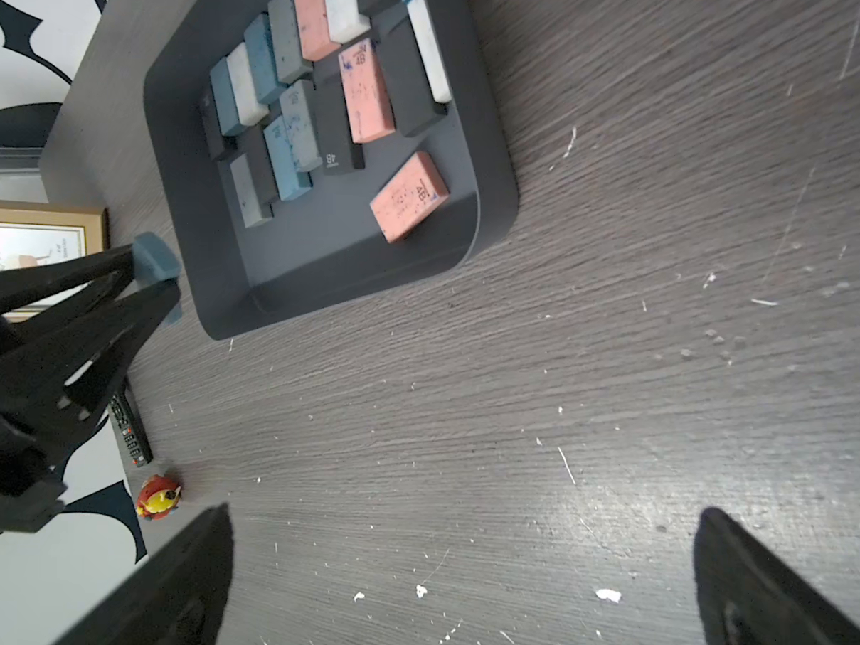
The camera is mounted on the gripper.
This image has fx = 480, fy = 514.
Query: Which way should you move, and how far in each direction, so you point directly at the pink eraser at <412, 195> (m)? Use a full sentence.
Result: For the TCP to aim directly at the pink eraser at <412, 195>, the required in-plane correction is 0.034m to the left and 0.004m up.
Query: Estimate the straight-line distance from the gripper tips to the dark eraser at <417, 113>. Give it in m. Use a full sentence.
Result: The dark eraser at <417, 113> sits 0.184m from the gripper's fingertips.
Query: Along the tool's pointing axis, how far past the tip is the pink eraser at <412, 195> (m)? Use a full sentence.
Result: In the pointing direction, the distance still to close between the jaws and the pink eraser at <412, 195> is 0.169m.
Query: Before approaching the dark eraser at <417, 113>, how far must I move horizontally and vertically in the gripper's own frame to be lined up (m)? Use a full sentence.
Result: To line the gripper up with the dark eraser at <417, 113> in its own frame, it should move 0.030m to the left and 0.042m up.
